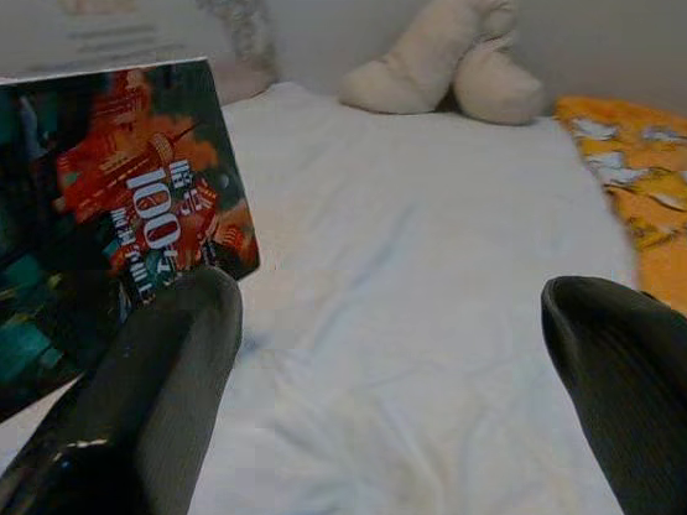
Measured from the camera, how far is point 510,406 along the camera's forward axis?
347 mm

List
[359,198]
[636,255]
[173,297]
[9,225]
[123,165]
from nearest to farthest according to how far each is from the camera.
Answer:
[173,297]
[9,225]
[123,165]
[636,255]
[359,198]

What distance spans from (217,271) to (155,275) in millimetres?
190

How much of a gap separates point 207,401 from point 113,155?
203 mm

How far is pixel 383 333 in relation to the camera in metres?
0.41

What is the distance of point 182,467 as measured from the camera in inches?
2.80

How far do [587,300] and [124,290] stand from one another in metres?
0.23

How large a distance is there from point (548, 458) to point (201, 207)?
260 mm

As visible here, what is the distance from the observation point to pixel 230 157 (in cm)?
30.9

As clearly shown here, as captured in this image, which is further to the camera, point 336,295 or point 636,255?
point 636,255

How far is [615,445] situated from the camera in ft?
0.26

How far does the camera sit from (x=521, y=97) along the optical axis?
105.7 centimetres

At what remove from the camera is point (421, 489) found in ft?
0.96

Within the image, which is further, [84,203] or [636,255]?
[636,255]

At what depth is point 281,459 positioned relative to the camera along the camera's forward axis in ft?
1.00

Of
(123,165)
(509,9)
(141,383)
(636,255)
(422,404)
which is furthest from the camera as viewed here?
(509,9)

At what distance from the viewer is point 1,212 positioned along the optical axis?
212mm

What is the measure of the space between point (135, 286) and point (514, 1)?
43.36 inches

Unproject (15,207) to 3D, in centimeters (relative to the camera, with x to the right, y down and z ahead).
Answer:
(-13.9, -2.1, 21.5)

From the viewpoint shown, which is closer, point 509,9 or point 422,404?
point 422,404

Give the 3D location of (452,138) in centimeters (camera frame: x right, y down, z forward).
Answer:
(20.7, -22.7, 95.1)

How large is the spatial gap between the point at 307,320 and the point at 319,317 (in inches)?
0.44

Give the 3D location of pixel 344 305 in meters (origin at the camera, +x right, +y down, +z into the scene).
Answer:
(0.001, 0.042, 0.443)
